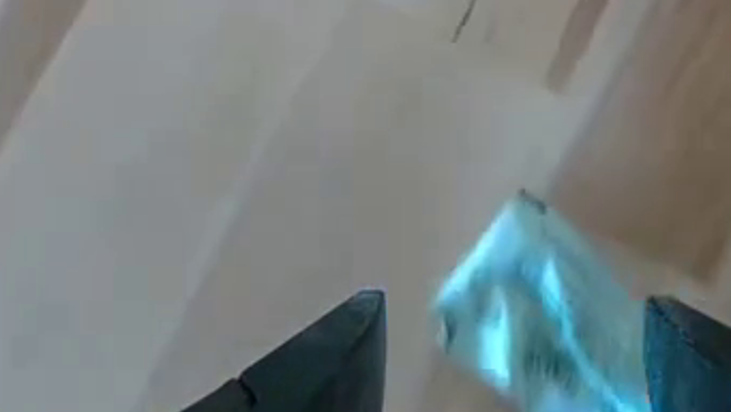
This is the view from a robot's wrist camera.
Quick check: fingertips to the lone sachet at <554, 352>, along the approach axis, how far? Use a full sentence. The fingertips would draw even with the lone sachet at <554, 352> after a forward move of 19 mm.
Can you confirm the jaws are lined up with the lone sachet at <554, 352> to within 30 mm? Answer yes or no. yes
